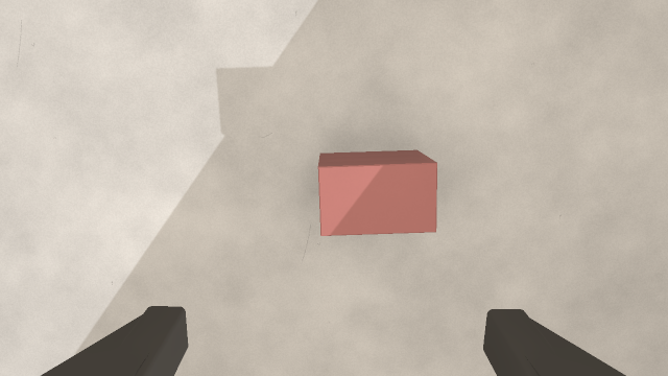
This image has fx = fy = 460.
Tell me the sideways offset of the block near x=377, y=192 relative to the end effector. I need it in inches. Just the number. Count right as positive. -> 0.7
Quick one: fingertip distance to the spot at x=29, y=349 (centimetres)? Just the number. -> 23.1
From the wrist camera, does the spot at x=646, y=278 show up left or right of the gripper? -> right
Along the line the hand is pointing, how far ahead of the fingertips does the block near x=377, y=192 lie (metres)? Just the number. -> 0.085
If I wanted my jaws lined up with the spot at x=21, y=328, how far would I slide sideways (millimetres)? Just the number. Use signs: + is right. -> -175
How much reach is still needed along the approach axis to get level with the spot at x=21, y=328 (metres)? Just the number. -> 0.125
